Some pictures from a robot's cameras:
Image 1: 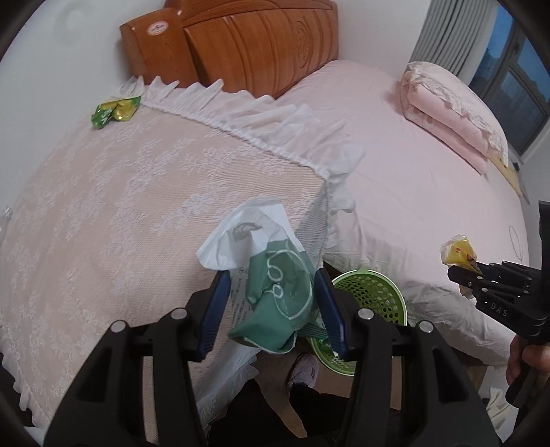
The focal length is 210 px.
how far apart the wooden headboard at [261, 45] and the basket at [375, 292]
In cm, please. 89 cm
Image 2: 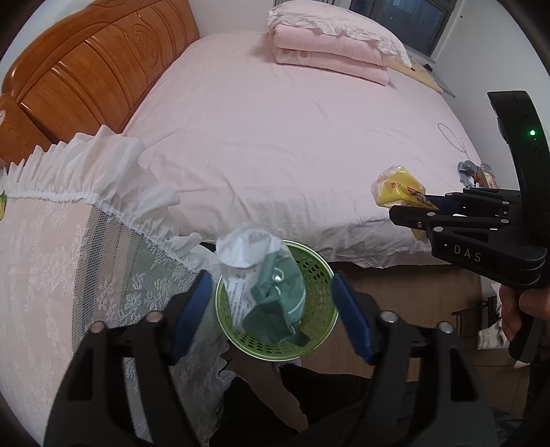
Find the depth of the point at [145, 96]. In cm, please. 71 cm
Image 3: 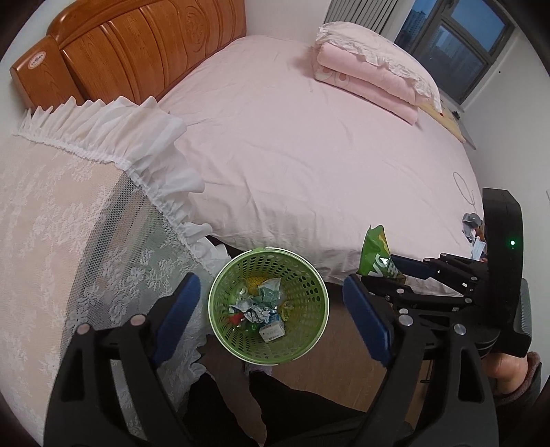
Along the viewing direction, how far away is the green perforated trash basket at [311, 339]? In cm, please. 42 cm
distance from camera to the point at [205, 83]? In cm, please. 75 cm
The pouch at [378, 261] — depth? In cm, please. 17 cm
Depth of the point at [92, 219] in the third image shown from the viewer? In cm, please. 16 cm
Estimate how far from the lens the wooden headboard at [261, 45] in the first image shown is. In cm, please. 55 cm
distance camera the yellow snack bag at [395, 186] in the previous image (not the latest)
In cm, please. 15 cm
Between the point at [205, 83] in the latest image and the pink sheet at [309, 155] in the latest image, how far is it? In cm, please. 58 cm
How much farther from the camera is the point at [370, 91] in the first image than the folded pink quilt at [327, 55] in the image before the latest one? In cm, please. 19 cm
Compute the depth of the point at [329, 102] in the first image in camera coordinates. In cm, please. 86 cm
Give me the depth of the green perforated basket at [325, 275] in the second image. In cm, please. 47 cm
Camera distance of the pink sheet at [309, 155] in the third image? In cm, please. 66 cm
